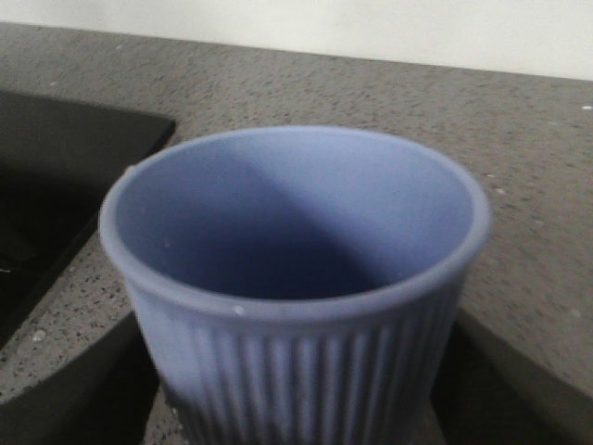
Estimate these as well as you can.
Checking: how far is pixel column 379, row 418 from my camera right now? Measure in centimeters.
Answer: That's 8.9 centimeters.
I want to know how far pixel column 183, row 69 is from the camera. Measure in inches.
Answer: Roughly 14.0 inches.
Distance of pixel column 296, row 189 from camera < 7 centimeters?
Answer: no
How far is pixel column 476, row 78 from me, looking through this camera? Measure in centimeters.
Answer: I'd say 31.1 centimeters.
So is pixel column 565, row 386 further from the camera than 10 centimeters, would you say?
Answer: no
